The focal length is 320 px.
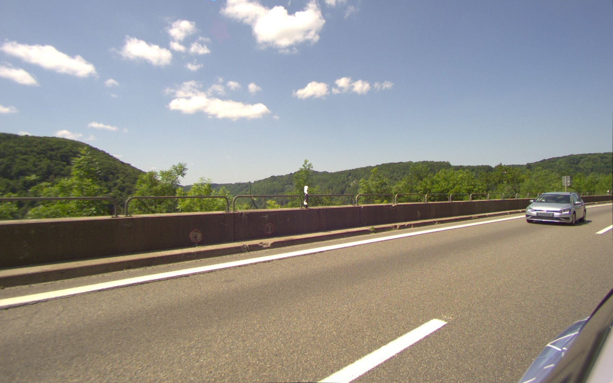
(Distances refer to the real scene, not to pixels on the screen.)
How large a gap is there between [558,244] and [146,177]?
54.3ft

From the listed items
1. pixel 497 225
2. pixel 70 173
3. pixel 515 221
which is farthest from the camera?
pixel 515 221

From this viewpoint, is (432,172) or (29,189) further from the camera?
(432,172)

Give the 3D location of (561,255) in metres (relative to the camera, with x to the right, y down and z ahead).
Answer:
(5.89, 1.48, 7.19)

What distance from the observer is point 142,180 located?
16537mm

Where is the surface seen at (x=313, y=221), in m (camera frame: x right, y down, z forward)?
(0.32, 0.99, 9.72)

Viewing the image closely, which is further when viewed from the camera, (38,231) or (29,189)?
(29,189)

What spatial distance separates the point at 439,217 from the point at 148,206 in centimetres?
1487

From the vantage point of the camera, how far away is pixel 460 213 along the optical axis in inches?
644

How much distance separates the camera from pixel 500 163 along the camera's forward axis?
160 ft

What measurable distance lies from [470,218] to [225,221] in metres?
12.9

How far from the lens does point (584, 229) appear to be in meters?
11.8

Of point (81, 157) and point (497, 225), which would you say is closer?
point (81, 157)

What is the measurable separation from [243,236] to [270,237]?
0.73 meters

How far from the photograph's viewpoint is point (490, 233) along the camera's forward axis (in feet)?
35.5

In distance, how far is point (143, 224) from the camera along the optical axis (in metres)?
6.56

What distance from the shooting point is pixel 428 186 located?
2772cm

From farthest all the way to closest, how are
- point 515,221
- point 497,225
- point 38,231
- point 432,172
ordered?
1. point 432,172
2. point 515,221
3. point 497,225
4. point 38,231

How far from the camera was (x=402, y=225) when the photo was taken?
465 inches

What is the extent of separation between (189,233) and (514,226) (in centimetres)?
1222

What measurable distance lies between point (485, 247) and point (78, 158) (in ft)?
41.1

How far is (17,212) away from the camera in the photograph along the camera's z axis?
14.4 metres

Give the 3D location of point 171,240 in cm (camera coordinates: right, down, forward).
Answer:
(-287, 111, 693)
